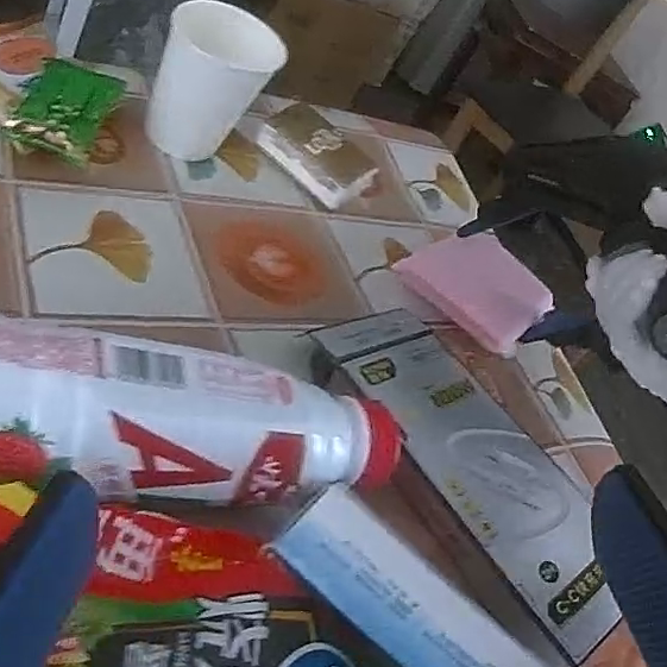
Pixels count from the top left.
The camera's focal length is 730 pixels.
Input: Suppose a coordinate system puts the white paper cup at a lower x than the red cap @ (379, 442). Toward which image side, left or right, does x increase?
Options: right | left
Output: right
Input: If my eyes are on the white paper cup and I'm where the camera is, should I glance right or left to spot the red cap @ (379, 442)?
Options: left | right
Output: right
